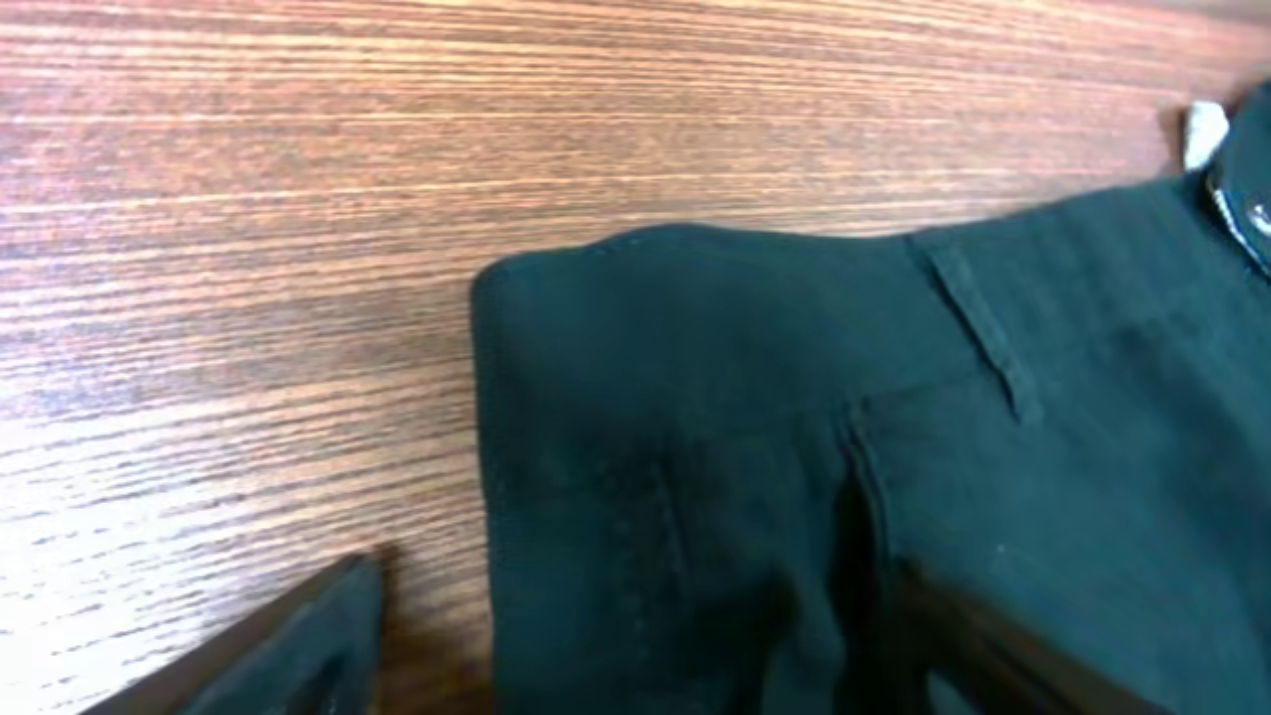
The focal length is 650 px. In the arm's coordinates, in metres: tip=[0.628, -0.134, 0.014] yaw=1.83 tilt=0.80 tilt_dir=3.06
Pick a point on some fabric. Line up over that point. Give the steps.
Fabric: at (787, 410)
Spot straight below the gripper: (599, 581)
Gap right in the picture ≈ 0.037 m
Gap up in the picture ≈ 0.031 m
Picture right, in the arm's axes = (cos(yaw), sin(yaw)) = (cos(1.83), sin(1.83)) = (-0.256, 0.967)
Picture up, in the arm's axes = (-sin(yaw), cos(yaw)) = (-0.967, -0.256)
Move = gap right × picture right + gap up × picture up = 0.037 × (-0.256, 0.967) + 0.031 × (-0.967, -0.256) = (-0.039, 0.028) m
Goal = tip + move = (0.628, -0.134) + (-0.039, 0.028) = (0.589, -0.106) m
Distance to move = √((-0.039)² + 0.028²) = 0.048 m
Lined up before the move (within 0.02 m)? 0.048 ≥ 0.02, so no
